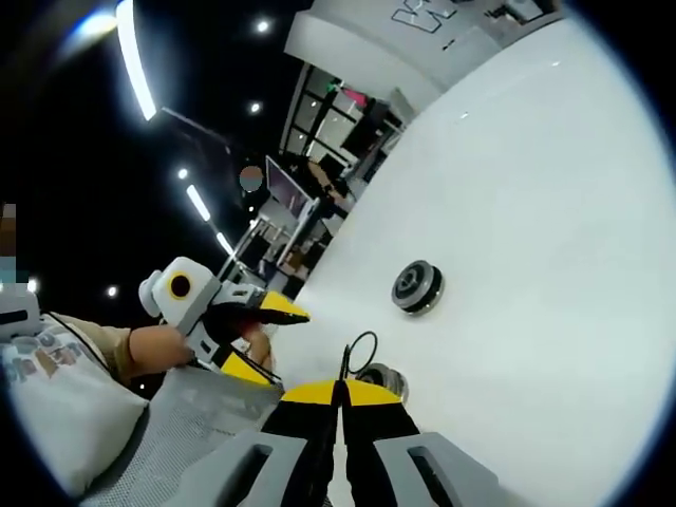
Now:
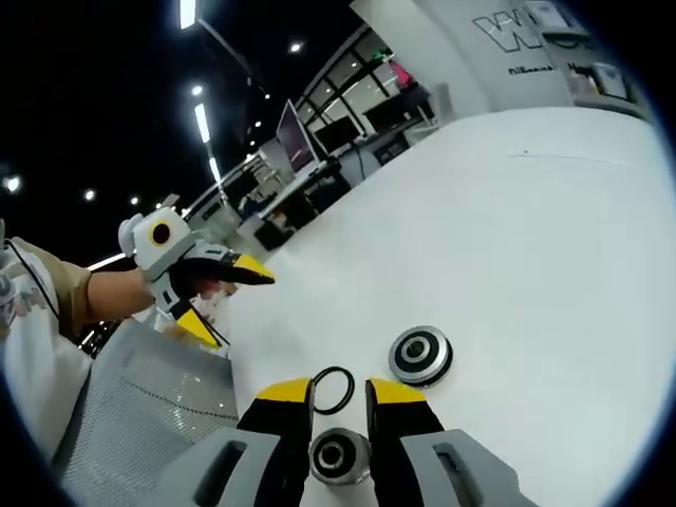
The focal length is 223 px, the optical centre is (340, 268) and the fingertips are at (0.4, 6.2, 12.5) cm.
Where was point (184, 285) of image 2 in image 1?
[221, 330]
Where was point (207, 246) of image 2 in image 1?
[234, 287]
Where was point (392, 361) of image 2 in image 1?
[394, 298]
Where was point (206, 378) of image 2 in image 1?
[262, 406]
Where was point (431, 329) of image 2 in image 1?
[419, 261]
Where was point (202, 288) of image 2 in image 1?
[241, 331]
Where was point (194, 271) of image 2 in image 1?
[228, 316]
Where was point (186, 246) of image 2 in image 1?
[212, 292]
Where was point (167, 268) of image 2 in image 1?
[198, 318]
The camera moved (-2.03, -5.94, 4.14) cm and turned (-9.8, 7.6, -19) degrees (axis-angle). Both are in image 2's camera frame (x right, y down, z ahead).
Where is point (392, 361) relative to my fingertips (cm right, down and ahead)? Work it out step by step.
In image 1: (394, 298)
Lens distortion: too large to triangulate
Depth by eye ≈ 13.8 cm
Right of the camera ≈ 3.5 cm
Down from the camera ≈ 6.3 cm
From the fingertips = (right, down, depth) - fingertips = (3.5, 6.3, 13.8) - (0.4, 6.2, 12.5) = (3.1, 0.1, 1.3) cm
If I closed now, would that point be between the fingertips? maybe
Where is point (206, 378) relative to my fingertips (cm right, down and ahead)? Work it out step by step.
In image 1: (262, 406)
Lens distortion: too large to triangulate
Depth by eye ≈ 25.6 cm
Right of the camera ≈ -19.7 cm
Down from the camera ≈ 16.2 cm
From the fingertips = (right, down, depth) - fingertips = (-19.7, 16.2, 25.6) - (0.4, 6.2, 12.5) = (-20.1, 10.0, 13.1) cm
If I closed now, would that point be between the fingertips? no
